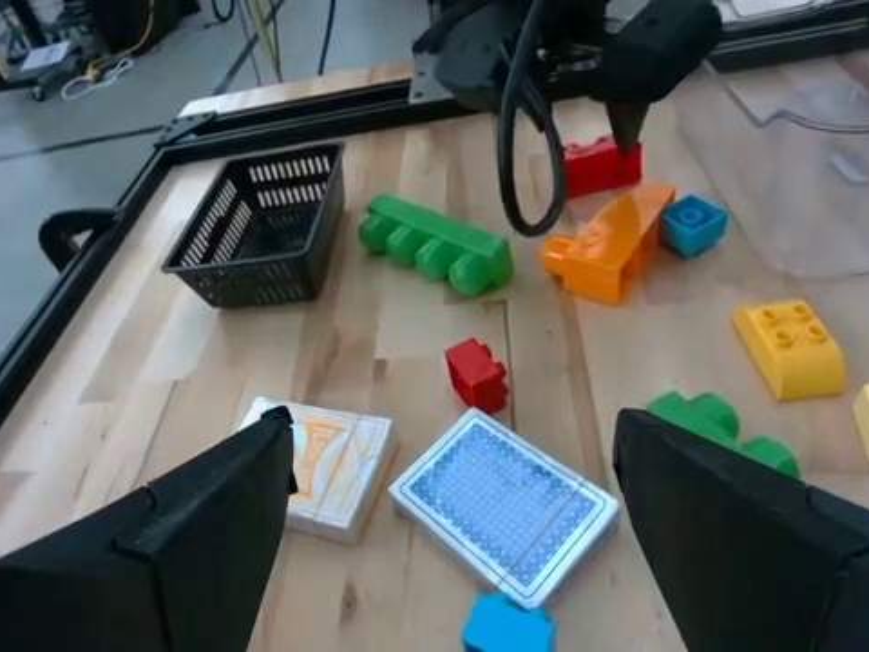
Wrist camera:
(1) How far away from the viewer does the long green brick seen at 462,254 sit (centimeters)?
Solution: 40.0
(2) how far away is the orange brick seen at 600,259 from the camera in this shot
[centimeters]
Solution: 36.1
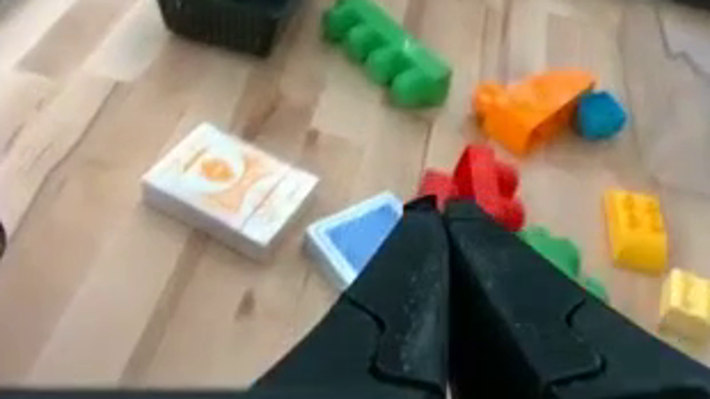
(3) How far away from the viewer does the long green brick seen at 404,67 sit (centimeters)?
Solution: 57.8
